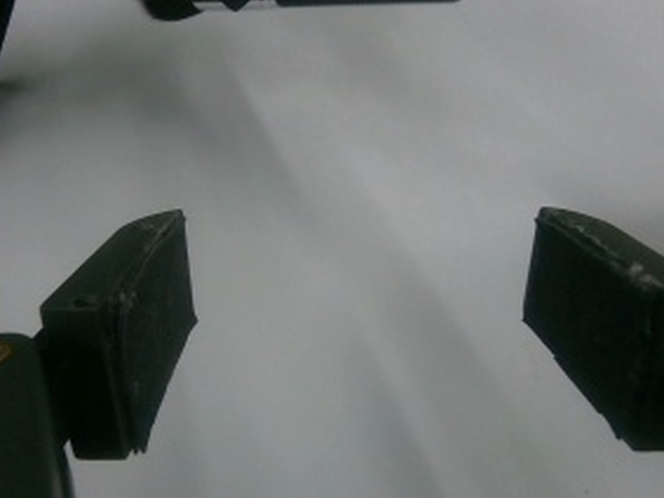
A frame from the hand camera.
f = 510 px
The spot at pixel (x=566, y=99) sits 27.1 centimetres from the camera.
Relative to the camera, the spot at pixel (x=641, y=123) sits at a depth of 25.3 centimetres.
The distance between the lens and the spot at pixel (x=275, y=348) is 20.5 centimetres.
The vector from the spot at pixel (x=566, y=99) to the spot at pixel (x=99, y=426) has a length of 27.3 centimetres.
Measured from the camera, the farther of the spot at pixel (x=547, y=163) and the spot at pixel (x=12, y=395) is the spot at pixel (x=547, y=163).
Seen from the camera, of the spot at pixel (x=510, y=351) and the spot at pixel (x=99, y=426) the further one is the spot at pixel (x=510, y=351).
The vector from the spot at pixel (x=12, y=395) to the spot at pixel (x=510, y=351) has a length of 16.7 centimetres.
